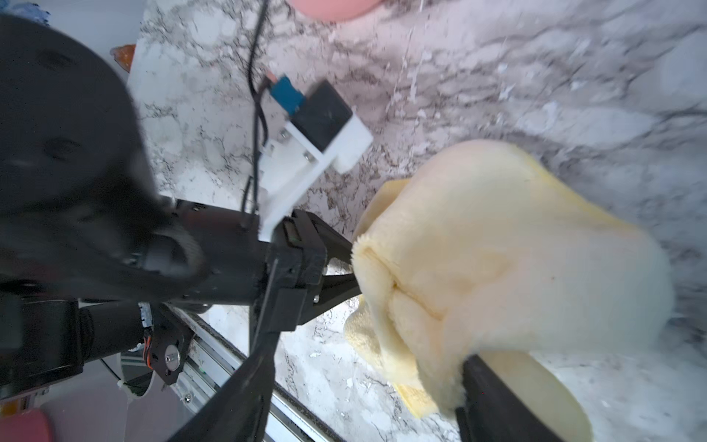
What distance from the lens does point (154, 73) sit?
410mm

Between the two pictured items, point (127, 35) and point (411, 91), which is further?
point (127, 35)

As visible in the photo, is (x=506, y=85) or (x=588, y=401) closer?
(x=588, y=401)

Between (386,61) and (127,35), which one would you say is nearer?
(386,61)

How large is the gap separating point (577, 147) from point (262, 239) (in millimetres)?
215

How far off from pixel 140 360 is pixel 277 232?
14.20 inches

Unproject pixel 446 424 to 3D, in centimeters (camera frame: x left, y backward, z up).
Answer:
(-7.0, -18.9, -14.6)

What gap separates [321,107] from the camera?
0.136m

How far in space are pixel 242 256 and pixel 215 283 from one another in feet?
0.058

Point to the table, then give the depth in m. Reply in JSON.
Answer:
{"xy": [497, 77], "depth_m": 0.193}

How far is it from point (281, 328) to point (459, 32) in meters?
0.250

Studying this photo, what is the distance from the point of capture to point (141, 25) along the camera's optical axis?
43.9 cm

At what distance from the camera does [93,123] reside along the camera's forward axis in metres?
0.064

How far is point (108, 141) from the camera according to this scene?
65 mm

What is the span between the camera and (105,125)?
0.066m

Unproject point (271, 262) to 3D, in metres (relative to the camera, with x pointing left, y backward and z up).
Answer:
(0.043, -0.129, -0.021)

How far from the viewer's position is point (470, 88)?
0.201 meters

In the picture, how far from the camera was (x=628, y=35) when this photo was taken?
162 millimetres

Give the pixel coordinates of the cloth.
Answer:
[497, 268]
